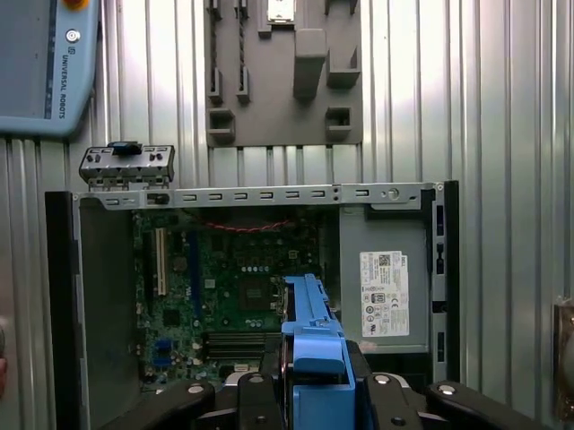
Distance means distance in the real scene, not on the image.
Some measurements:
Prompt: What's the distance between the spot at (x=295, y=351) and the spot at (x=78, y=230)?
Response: Roughly 10.7 inches in a straight line.

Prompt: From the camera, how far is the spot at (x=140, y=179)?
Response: It's 13.8 inches away.

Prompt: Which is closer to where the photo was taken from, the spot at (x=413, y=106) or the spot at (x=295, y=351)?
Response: Looks like the spot at (x=295, y=351).

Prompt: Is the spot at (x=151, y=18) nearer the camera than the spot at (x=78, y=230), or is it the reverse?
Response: The spot at (x=78, y=230) is in front.

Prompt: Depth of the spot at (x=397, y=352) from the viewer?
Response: Roughly 12.5 inches from the viewpoint.

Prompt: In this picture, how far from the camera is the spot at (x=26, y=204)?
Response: About 18.8 inches from the camera.

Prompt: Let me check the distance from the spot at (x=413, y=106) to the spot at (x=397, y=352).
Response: ~12.5 inches

